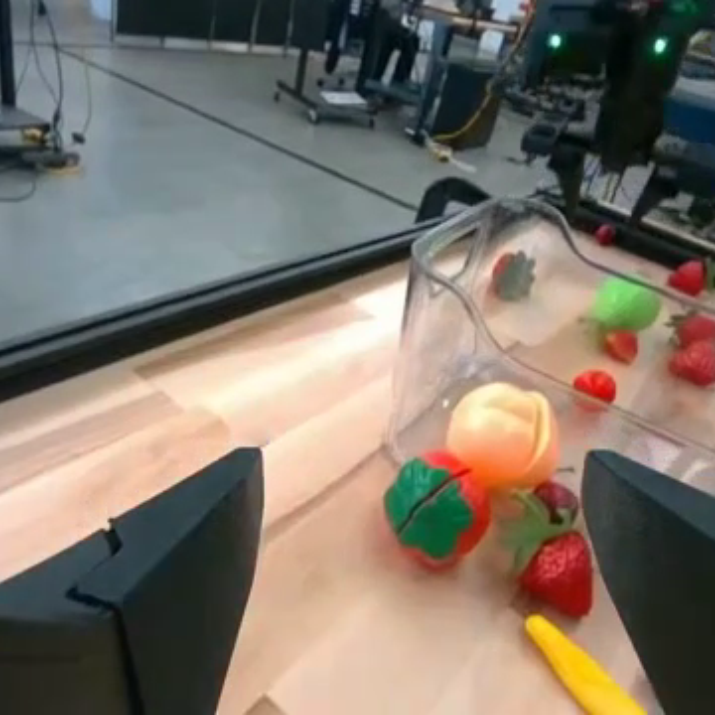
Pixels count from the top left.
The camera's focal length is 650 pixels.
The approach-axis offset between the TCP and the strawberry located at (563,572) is 13.5 centimetres.
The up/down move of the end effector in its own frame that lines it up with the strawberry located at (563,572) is 12.5 centimetres down.
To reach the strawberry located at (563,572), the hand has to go right.
